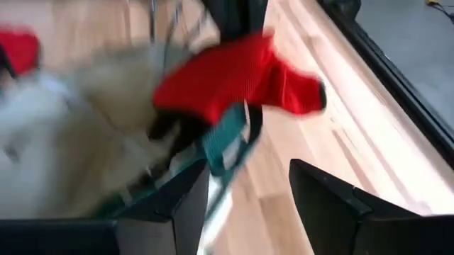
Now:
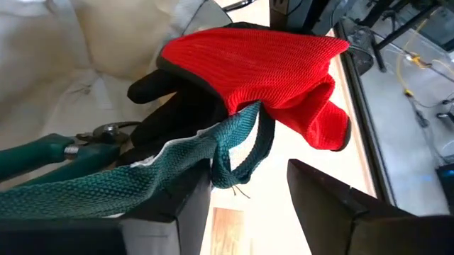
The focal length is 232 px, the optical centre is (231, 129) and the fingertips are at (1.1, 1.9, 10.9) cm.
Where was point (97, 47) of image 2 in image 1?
[114, 115]
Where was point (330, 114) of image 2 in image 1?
[302, 83]
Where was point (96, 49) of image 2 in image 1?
[113, 116]
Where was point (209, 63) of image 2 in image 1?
[187, 93]
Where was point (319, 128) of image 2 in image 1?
[294, 98]
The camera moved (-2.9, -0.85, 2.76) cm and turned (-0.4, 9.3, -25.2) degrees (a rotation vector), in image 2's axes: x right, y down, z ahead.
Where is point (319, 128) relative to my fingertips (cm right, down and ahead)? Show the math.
Match in image 1: (294, 98)
Lens distortion: small
Without the rotation = (294, 98) rotated by (0.4, -9.3, 25.2) degrees = (263, 118)
Parallax in x = 263 − 319 = -56 px
Pixels from centre = 263 − 231 = 32 px
Depth = (focal length × move right − pixels from centre × move ahead) ÷ parallax = (232 × (-2.9) − 32 × 2.76) ÷ (-56) = (-672.8 − 88.32) ÷ (-56) = -761.12 ÷ (-56) = 13.6 cm
Right of the camera = (x − centre x) × depth ÷ focal length = (319 − 231) × 13.6 ÷ 232 = 5.2 cm
Down from the camera = (y − centre y) × depth ÷ focal length = (128 − 129) × 13.6 ÷ 232 = -0.1 cm
Offset = (right, down, depth) − fingertips = (5.2, -0.1, 13.6) − (1.1, 1.9, 10.9) = (4.1, -2.0, 2.7) cm
Would closing now pinch that exact spot? no
